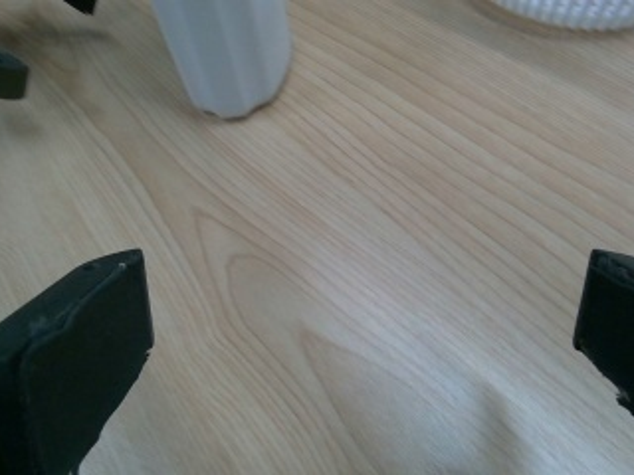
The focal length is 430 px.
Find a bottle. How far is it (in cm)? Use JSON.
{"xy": [226, 34], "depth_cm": 17.7}
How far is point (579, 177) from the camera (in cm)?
17.2
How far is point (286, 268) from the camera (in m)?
0.162
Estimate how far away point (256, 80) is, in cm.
19.8
